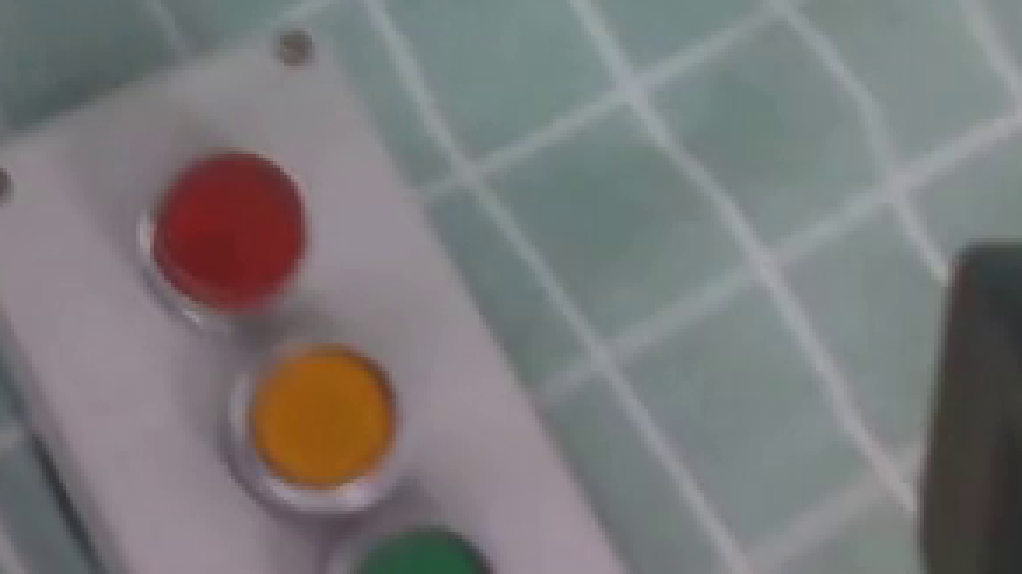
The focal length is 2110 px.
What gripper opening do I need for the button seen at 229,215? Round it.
1 inch
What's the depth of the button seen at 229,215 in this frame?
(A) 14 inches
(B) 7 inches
A
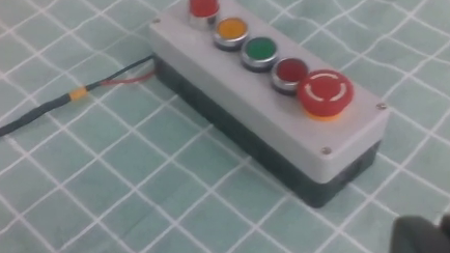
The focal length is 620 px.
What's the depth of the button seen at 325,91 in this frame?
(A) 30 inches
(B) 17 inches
B
